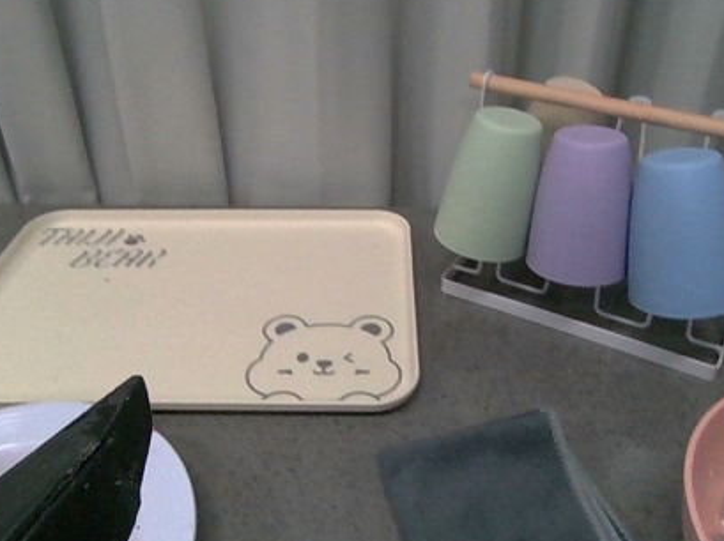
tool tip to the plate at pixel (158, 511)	0.348 metres
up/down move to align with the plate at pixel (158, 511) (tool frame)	down: 0.263 metres
